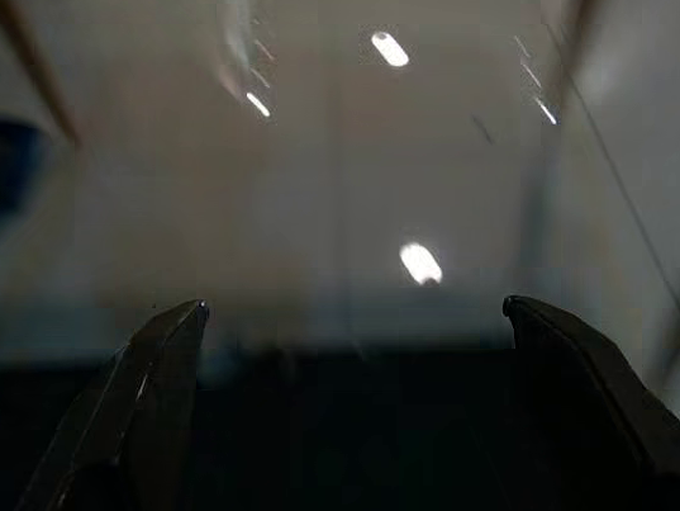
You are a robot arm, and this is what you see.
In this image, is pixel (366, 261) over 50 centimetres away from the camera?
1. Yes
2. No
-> 1. Yes
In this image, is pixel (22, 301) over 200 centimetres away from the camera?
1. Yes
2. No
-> 2. No
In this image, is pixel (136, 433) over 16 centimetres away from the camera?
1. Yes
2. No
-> 2. No
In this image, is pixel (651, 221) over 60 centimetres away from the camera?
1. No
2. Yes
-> 2. Yes
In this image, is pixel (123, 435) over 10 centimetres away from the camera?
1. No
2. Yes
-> 1. No
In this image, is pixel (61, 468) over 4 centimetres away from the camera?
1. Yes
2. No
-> 1. Yes
